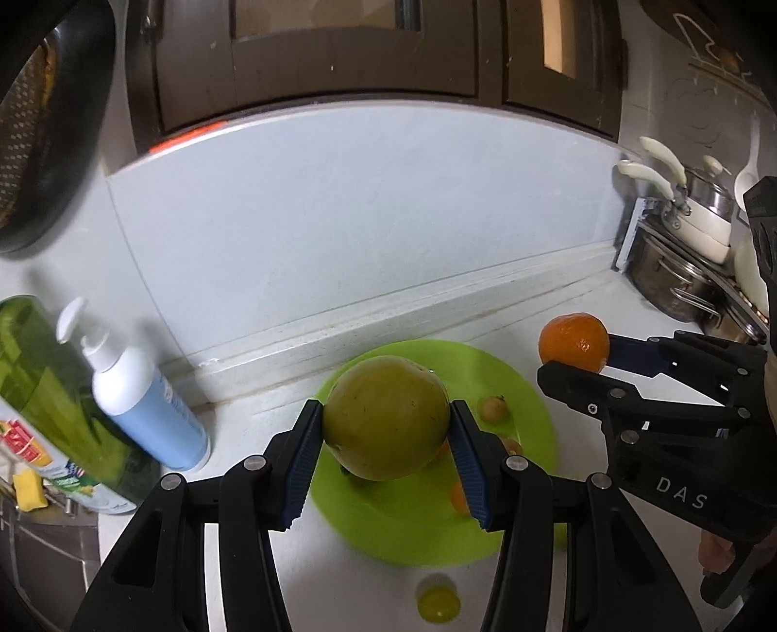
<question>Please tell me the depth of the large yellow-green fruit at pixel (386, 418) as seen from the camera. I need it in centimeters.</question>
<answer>Roughly 9.5 cm.</answer>
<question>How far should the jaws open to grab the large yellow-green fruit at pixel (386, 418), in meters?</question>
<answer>Roughly 0.046 m.</answer>
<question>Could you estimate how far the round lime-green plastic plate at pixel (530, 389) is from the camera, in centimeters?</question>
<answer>Roughly 25.7 cm.</answer>
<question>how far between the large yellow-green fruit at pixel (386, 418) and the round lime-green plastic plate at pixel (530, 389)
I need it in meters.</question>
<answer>Roughly 0.215 m.</answer>
